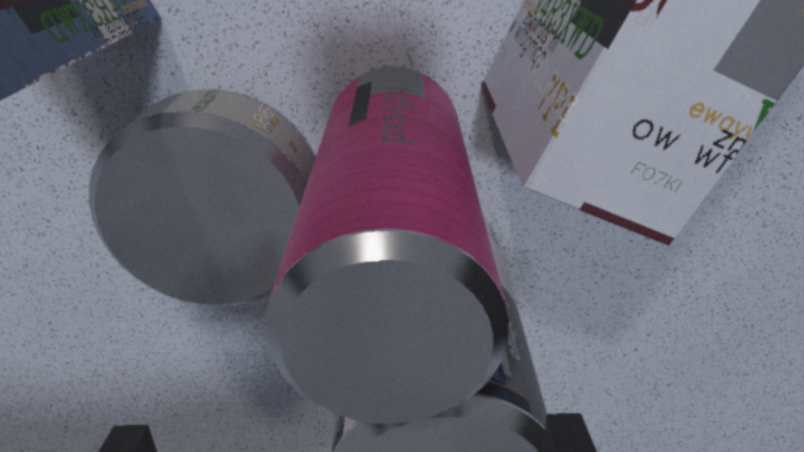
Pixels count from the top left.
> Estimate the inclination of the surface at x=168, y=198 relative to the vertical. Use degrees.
90
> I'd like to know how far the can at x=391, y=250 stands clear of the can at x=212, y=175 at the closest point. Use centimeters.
0.8
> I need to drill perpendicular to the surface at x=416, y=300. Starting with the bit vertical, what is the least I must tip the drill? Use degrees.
0
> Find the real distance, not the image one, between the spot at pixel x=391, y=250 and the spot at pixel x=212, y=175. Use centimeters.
12.2
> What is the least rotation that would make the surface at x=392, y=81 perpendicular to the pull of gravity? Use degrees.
90
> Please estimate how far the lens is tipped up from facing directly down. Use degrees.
30
